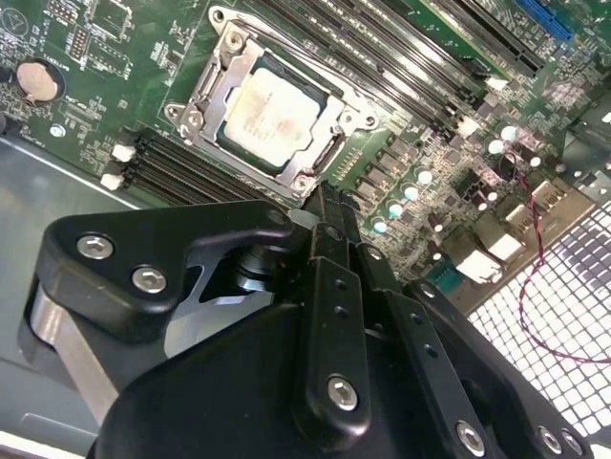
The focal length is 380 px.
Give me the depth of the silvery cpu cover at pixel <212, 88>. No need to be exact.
Approximately 0.20 metres.
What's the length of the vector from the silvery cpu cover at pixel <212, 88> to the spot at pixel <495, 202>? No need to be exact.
About 0.18 metres, straight-line.
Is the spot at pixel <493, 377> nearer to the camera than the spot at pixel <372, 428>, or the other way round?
The spot at pixel <372, 428> is closer to the camera.
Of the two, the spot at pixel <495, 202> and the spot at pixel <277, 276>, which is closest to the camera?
Should be the spot at pixel <277, 276>.
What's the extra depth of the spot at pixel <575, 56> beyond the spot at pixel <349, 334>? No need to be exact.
That's about 0.11 metres.
